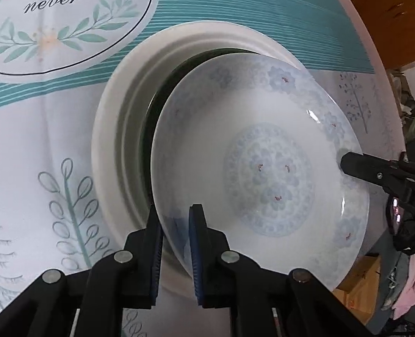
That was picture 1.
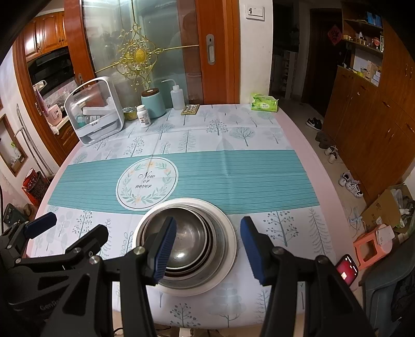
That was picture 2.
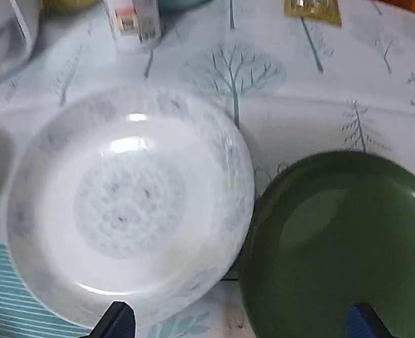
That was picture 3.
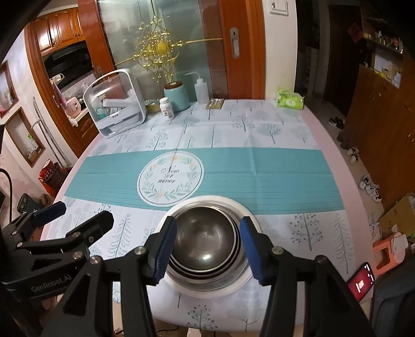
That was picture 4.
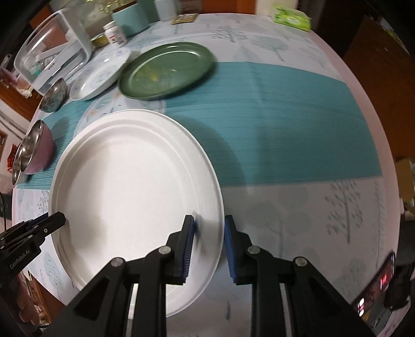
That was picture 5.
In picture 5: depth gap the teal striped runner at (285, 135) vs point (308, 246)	37 millimeters
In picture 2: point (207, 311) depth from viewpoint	226 millimeters
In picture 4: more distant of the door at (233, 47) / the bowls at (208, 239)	The door
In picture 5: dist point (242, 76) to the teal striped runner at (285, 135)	125 millimeters
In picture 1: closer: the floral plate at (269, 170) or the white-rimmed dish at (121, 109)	The white-rimmed dish
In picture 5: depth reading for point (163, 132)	135 millimeters
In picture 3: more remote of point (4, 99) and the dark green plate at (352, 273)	Point (4, 99)
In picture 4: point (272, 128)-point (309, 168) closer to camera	Point (309, 168)
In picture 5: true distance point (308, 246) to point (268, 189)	89 millimeters
